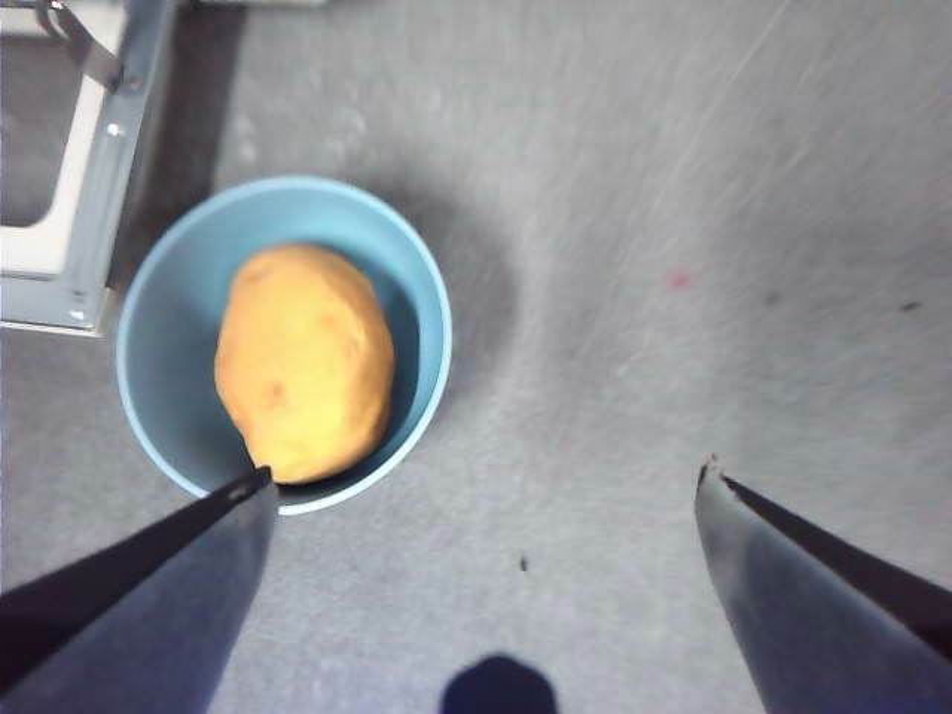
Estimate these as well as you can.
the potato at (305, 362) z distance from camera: 234 mm
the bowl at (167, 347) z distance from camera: 261 mm
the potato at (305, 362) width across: 66 mm
